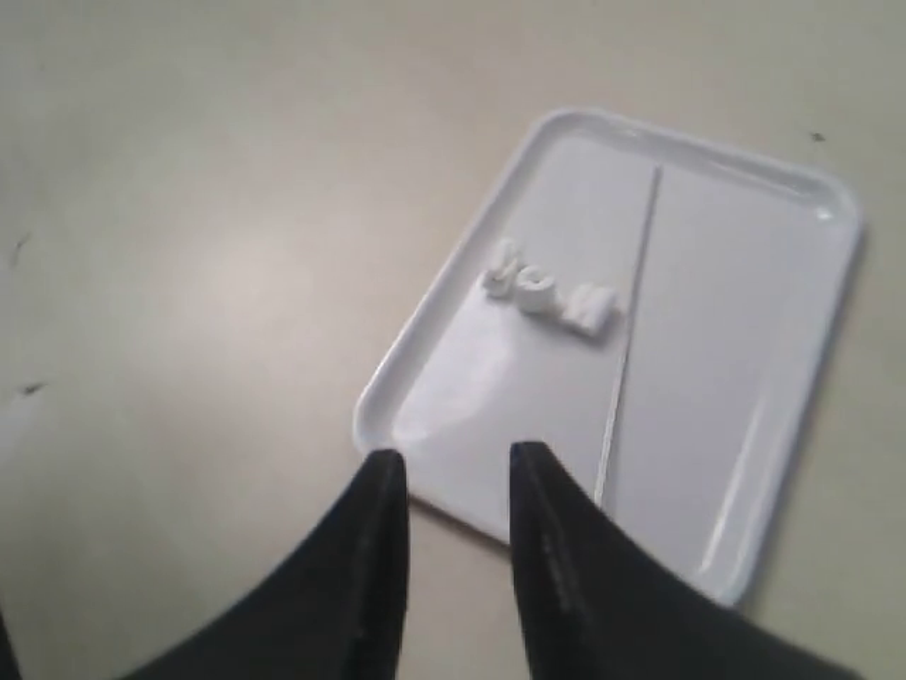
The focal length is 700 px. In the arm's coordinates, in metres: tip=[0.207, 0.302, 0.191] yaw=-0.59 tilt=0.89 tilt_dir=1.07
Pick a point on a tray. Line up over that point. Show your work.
Tray: at (800, 303)
Where the gripper would land: (495, 638)
Offset right in the image ≈ 0.163 m
Offset up in the image ≈ 0.159 m
Image right, in the arm's axes = (cos(yaw), sin(yaw)) = (cos(-0.59), sin(-0.59)) = (0.831, -0.556)
Image up, in the arm's axes = (-sin(yaw), cos(yaw)) = (0.556, 0.831)
Move = offset right × image right + offset up × image up = 0.163 × (0.831, -0.556) + 0.159 × (0.556, 0.831) = (0.224, 0.042) m
Goal = tip + move = (0.207, 0.302) + (0.224, 0.042) = (0.431, 0.344) m
Distance to move = √(0.224² + 0.042²) = 0.228 m
Lined up already (within 0.02 m)? 0.228 ≥ 0.02, so no
